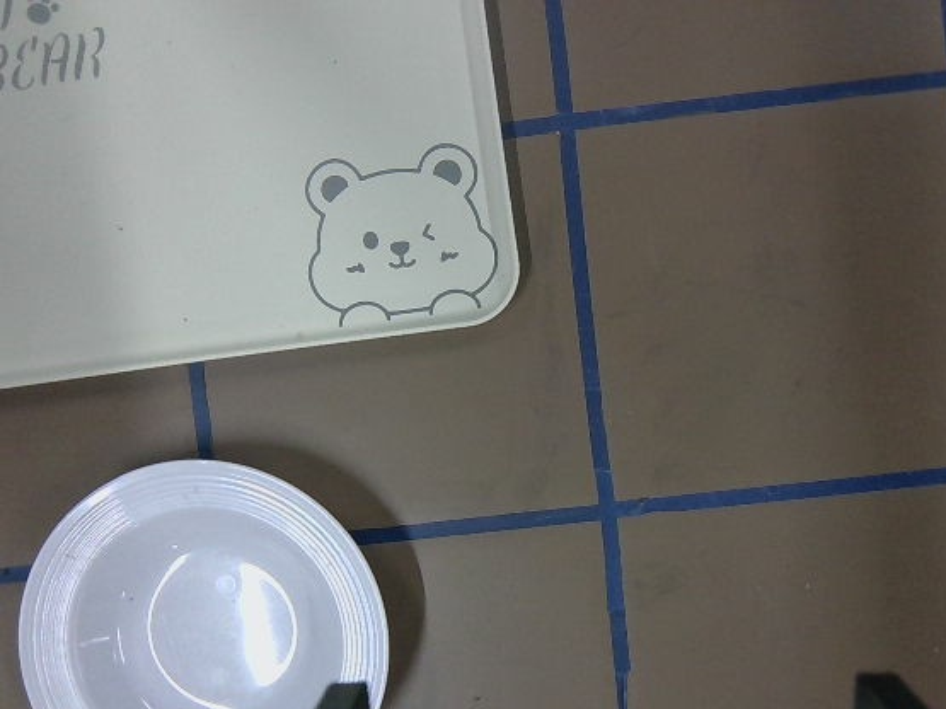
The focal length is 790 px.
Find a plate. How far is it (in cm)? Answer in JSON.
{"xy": [195, 639], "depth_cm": 49.8}
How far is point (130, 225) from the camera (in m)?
0.483
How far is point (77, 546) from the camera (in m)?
0.468
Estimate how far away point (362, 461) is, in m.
0.494
